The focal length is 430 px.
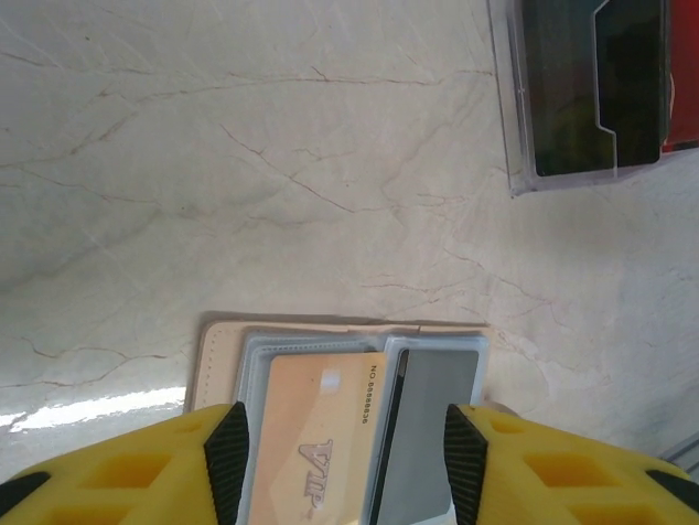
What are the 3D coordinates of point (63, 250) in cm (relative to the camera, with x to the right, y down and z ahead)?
(-8.1, -0.3, 12.1)

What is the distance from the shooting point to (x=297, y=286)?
0.545 feet

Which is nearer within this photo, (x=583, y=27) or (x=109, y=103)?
(x=109, y=103)

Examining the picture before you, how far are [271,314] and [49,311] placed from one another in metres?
0.070

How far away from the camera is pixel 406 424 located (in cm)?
19.6

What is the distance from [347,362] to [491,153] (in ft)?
0.423

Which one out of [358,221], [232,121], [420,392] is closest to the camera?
[232,121]

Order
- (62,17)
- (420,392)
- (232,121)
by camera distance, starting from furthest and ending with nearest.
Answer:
(420,392), (232,121), (62,17)

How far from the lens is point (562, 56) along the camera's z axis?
204 mm

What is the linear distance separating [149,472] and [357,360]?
0.112m

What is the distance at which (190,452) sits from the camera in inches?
2.66

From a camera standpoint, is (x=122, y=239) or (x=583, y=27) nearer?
(x=122, y=239)

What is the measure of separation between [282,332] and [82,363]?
6.7cm

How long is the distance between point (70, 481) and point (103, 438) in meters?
0.086

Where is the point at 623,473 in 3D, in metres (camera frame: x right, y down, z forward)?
(0.039, 0.030, 0.061)

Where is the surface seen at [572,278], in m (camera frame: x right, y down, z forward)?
(0.146, 0.010, 0.283)

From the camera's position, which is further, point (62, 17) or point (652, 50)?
point (652, 50)

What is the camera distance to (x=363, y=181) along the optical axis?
0.582ft

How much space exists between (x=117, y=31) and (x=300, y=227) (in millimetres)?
83

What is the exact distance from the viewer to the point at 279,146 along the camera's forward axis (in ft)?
0.507

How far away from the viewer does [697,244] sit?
1.322 feet

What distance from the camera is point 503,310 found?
0.799ft

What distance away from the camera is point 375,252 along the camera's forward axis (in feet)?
0.609
